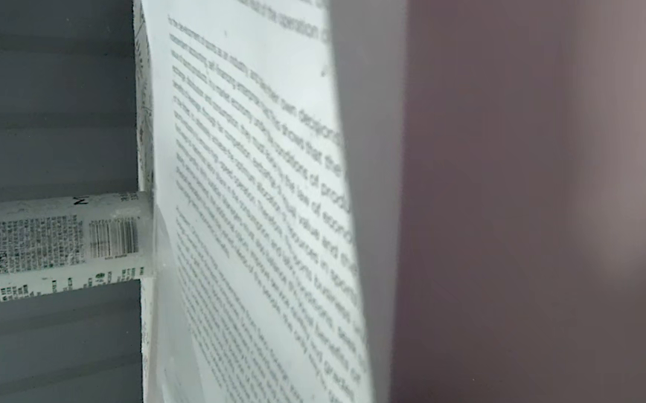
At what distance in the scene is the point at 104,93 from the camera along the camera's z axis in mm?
442

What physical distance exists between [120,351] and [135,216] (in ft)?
0.740

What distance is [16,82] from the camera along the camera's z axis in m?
0.416

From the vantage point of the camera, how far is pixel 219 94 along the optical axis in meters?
0.148

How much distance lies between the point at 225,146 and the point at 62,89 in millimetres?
339

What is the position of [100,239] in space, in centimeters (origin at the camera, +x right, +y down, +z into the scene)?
(-13.6, 2.1, 33.8)

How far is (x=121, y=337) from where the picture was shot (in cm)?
52.0

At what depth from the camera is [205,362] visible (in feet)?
0.706

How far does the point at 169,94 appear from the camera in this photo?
20.8cm

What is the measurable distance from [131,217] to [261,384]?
22.5 centimetres

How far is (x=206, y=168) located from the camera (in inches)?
6.91

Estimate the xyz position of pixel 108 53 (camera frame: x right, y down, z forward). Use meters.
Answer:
(-0.174, -0.116, 0.434)

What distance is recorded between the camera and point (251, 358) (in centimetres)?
16.0

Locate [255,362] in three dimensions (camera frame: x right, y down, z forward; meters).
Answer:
(-0.019, 0.044, 0.156)

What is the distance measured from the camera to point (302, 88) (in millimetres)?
101

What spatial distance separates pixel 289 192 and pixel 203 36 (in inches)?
2.53

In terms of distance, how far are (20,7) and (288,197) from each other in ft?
1.256
